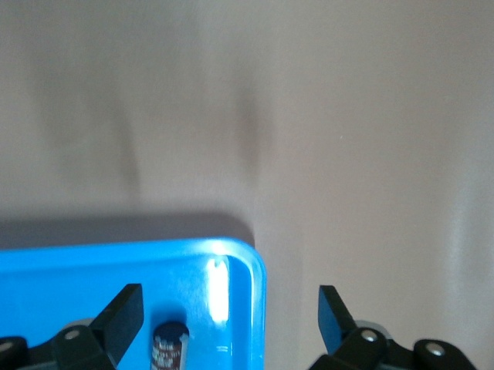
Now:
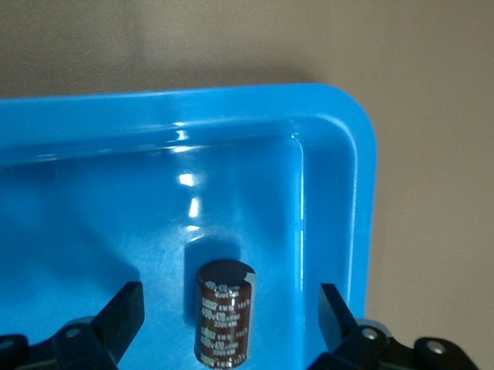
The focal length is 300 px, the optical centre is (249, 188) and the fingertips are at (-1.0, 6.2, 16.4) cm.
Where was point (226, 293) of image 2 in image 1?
[165, 346]
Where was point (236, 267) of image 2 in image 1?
[179, 328]
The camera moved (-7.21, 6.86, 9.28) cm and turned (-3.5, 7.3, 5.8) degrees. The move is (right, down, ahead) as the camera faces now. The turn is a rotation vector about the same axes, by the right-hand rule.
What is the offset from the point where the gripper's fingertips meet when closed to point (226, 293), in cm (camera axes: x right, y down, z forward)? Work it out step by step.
In image 1: (165, 346)
Lens distortion: small
With the camera's turn undone = (165, 346) rotated by (3.5, -7.3, -5.8) degrees = (141, 339)
Parallax in x = 141 - 226 = -85 px
Pixels from centre = 141 - 249 = -108 px
Depth = (focal length * move right - pixels from centre * move ahead) / parallax = (300 * (-7.21) - (-108) * 9.28) / (-85) = (-2163 - (-1002.24)) / (-85) = -1160.76 / (-85) = 13.7 cm
Right of the camera = (x - centre x) * depth / focal length = (226 - 249) * 13.7 / 300 = -1.1 cm
Down from the camera = (y - centre y) * depth / focal length = (293 - 188) * 13.7 / 300 = 4.8 cm
From the fingertips = (right, down, depth) - fingertips = (-1.1, 4.8, 13.7) - (-1.0, 6.2, 16.4) = (-0.1, -1.4, -2.7) cm
Between the fingers? maybe
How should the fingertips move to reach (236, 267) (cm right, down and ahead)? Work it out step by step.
In image 1: (179, 328)
Lens distortion: small
With the camera's turn undone = (179, 328) rotated by (3.5, -7.3, -5.8) degrees = (154, 319)
Parallax in x = 154 - 236 = -82 px
Pixels from centre = 154 - 249 = -95 px
Depth = (focal length * move right - pixels from centre * move ahead) / parallax = (300 * (-7.21) - (-95) * 9.28) / (-82) = (-2163 - (-881.6)) / (-82) = -1281.4 / (-82) = 15.6 cm
Right of the camera = (x - centre x) * depth / focal length = (236 - 249) * 15.6 / 300 = -0.7 cm
Down from the camera = (y - centre y) * depth / focal length = (267 - 188) * 15.6 / 300 = 4.1 cm
From the fingertips = (right, down, depth) - fingertips = (-0.7, 4.1, 15.6) - (-1.0, 6.2, 16.4) = (0.3, -2.1, -0.8) cm
Between the fingers? no
